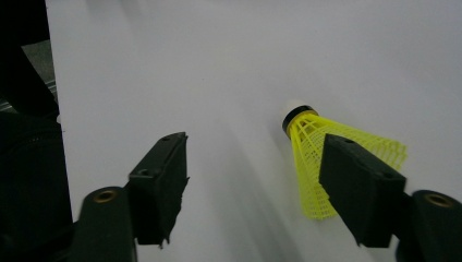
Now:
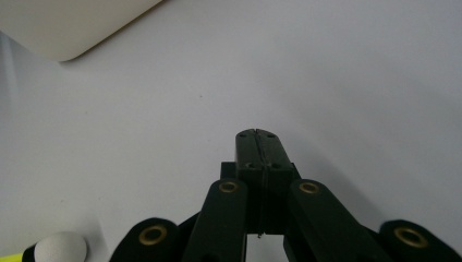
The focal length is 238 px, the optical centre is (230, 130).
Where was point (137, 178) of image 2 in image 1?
[267, 71]
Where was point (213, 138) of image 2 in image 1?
[327, 55]
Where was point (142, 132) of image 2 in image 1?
[267, 44]
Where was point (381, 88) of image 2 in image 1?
[451, 44]
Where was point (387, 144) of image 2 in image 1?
[455, 73]
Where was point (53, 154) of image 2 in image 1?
[188, 48]
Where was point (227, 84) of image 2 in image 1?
[335, 26]
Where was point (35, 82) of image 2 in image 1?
out of view
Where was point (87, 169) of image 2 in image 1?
[222, 61]
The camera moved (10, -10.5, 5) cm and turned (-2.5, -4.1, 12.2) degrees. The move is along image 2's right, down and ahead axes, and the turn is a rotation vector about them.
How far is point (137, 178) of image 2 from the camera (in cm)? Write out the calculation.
Match in image 1: (267, 71)
Lens distortion: small
With the camera's turn undone = (267, 71) rotated by (2.5, 4.1, -12.2) degrees = (270, 51)
Disparity in x = 270 − 137 = 133 px
Pixels from centre = 270 − 230 = 40 px
Depth = (focal length × move right − pixels from centre × move ahead) ÷ disparity = (238 × 10 − 40 × 5) ÷ 133 = (2380 − 200) ÷ 133 = 2180 ÷ 133 = 16.4 cm
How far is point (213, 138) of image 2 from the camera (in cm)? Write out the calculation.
Match in image 1: (327, 55)
Lens distortion: small
With the camera's turn undone = (327, 55) rotated by (2.5, 4.1, -12.2) degrees = (329, 19)
Disparity in y = 19 − 138 = -119 px
Pixels from centre = 19 − 130 = -111 px
Depth = (focal length × move down − pixels from centre × move ahead) ÷ disparity = (238 × (-10.5) − (-111) × 5) ÷ (-119) = (-2499 − (-555)) ÷ (-119) = -1944 ÷ (-119) = 16.3 cm
